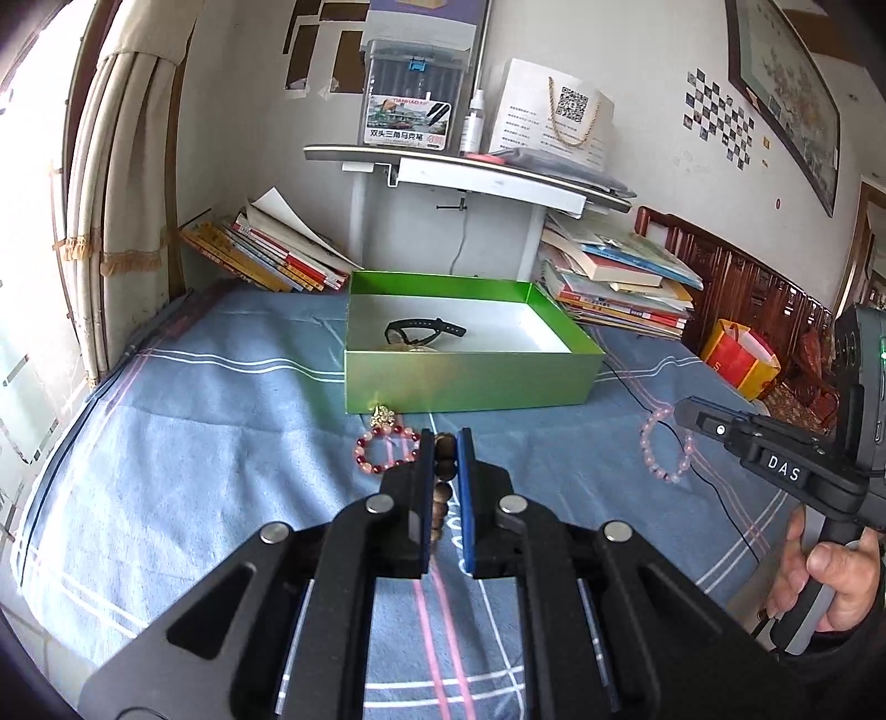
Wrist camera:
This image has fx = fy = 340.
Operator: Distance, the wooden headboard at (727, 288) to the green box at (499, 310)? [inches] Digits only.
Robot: 40.7
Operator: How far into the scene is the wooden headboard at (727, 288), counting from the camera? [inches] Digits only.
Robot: 35.4
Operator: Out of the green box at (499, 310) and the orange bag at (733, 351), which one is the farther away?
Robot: orange bag
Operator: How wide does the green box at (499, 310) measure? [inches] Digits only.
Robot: 12.0
